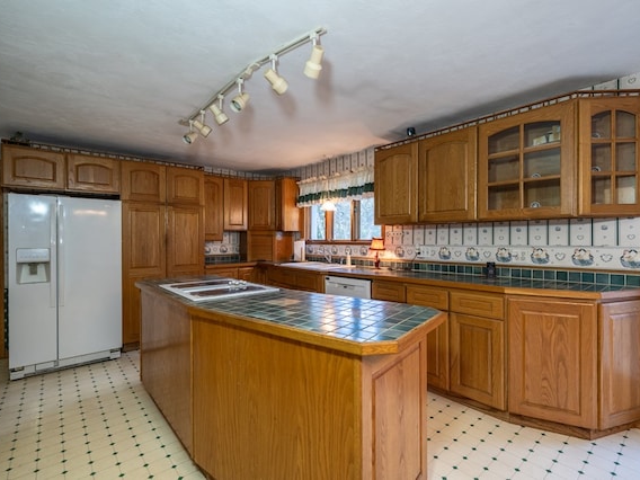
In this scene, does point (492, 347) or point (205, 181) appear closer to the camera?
point (492, 347)

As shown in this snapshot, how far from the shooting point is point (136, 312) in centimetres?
363

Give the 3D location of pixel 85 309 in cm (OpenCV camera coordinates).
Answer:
(-230, 68, 328)

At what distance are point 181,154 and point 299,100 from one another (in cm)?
226

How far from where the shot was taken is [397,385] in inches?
52.2

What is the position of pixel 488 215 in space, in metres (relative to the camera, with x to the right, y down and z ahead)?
(1.30, -0.19, 2.52)

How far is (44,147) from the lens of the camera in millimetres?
3658

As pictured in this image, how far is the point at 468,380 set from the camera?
2.39 metres

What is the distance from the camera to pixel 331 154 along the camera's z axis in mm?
4174

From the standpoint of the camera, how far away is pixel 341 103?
2560mm

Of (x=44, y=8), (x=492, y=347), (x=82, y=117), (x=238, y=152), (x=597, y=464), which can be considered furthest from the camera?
(x=238, y=152)

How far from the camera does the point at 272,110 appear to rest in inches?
107

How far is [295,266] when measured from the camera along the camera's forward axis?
4194mm

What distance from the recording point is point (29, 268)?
304 cm

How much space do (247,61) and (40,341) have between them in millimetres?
3095

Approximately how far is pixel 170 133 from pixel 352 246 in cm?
241

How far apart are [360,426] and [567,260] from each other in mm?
2216

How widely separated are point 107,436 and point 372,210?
3186mm

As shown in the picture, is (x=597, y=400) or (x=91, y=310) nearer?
(x=597, y=400)

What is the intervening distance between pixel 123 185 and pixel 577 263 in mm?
4252

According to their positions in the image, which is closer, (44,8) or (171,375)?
(44,8)

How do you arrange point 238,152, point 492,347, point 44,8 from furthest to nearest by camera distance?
point 238,152 → point 492,347 → point 44,8

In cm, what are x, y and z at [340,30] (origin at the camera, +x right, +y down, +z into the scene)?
(11, -105, 166)
